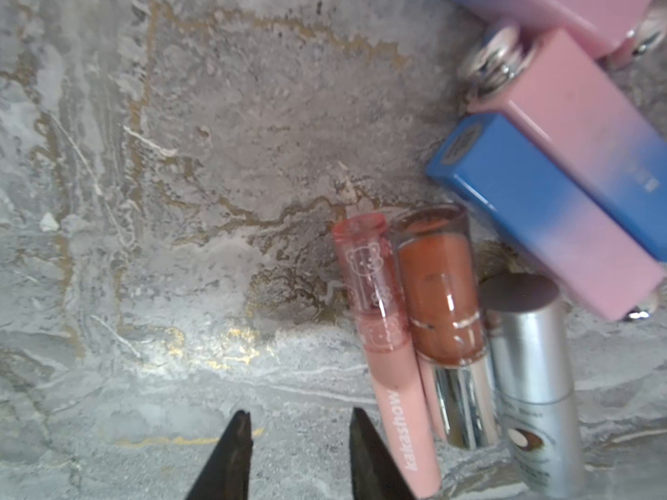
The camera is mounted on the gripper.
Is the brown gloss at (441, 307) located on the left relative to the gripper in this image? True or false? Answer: false
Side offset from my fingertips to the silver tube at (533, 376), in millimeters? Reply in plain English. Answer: Measured sideways from the fingers, the position of the silver tube at (533, 376) is 76 mm to the right.
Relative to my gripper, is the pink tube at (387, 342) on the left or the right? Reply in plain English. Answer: Relative to the gripper, the pink tube at (387, 342) is on the right.
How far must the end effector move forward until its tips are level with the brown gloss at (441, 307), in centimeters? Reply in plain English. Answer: In the gripper's forward direction, the gap from the tips to the brown gloss at (441, 307) measures 1.8 cm.
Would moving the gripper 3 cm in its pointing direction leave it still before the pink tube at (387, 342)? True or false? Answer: false
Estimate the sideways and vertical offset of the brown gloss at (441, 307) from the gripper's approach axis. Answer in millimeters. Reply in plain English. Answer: To line the gripper up with the brown gloss at (441, 307) in its own frame, it should move 42 mm to the right and 29 mm up.
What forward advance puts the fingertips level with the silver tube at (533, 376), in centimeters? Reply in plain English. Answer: Counting only the direction the gripper points, the silver tube at (533, 376) is ahead of the jaw tips by 1.4 cm.
